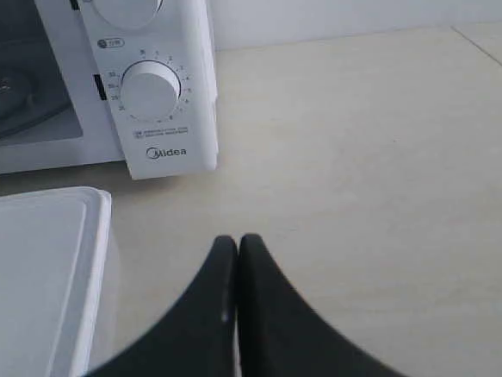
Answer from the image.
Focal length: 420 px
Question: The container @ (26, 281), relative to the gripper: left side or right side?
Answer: left

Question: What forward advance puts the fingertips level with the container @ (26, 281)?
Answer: 4.6in

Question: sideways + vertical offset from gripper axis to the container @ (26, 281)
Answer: 5.1in to the left and 3.7in down

